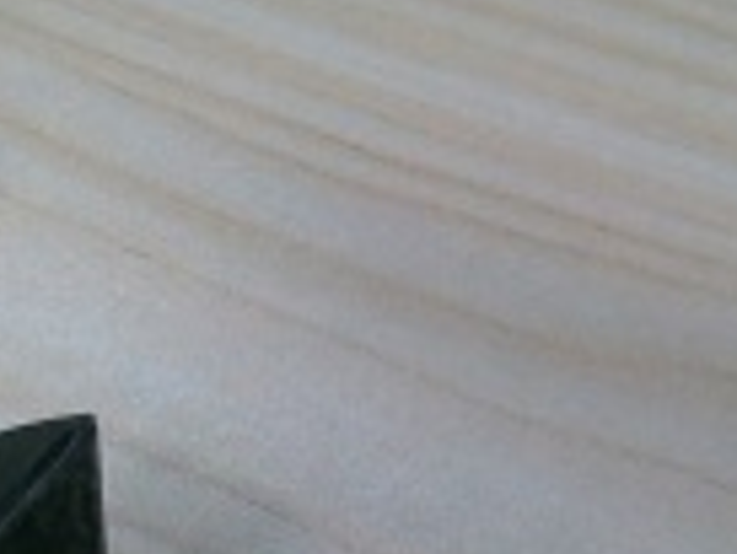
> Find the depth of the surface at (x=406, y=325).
121 millimeters
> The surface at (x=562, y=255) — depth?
125 millimeters
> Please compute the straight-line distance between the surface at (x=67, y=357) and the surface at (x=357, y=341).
30 millimeters
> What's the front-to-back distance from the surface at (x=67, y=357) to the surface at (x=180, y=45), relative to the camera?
24 millimeters
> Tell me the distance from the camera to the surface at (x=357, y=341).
120 millimeters
